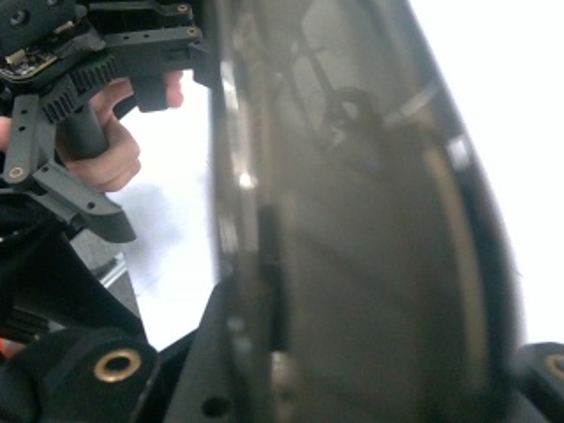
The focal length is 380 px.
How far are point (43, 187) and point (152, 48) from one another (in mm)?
94

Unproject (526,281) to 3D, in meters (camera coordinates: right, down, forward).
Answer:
(0.114, 0.033, 0.185)

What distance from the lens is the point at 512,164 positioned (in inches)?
8.53

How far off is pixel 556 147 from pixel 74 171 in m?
0.280

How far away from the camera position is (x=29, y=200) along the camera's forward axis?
0.502ft

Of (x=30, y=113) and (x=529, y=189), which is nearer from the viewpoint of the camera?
(x=30, y=113)

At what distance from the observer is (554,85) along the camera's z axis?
230 millimetres

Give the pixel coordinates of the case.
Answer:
[348, 219]

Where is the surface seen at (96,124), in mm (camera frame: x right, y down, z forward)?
(-116, -54, 232)

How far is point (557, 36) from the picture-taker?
0.246 m

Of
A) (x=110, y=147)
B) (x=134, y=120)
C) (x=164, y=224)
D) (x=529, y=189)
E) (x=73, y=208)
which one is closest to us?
(x=73, y=208)

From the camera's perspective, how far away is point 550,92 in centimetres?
22.9

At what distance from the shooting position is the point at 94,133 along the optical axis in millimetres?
232

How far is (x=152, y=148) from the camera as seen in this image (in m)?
0.393

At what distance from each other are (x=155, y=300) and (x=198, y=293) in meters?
0.040

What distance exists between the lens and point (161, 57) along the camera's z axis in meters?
0.200

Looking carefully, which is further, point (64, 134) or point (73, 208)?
point (64, 134)

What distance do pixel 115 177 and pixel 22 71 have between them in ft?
0.290
